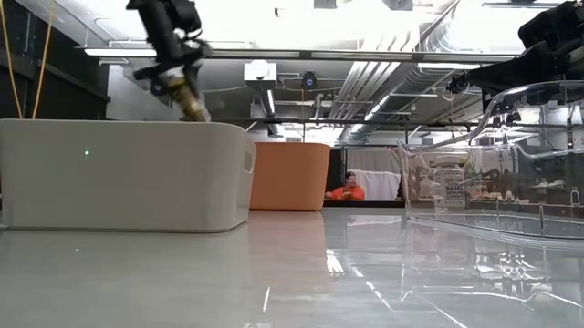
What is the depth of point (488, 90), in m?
0.377
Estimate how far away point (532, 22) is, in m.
0.378
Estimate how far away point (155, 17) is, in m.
0.599
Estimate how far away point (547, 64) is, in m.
0.336
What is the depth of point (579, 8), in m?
0.334
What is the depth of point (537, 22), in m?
0.371
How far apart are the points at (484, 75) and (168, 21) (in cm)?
58.5
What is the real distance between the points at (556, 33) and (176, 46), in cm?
62.8
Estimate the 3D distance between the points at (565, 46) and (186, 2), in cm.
68.3
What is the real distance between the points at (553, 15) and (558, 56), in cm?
5.7
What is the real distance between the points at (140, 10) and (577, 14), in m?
0.688
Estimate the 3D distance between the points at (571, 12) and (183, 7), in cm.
65.8
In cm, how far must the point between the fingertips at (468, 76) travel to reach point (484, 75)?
1.7
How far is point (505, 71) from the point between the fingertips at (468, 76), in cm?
3.8
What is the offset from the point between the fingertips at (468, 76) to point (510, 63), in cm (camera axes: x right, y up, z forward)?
4.1, 1.1, -1.6
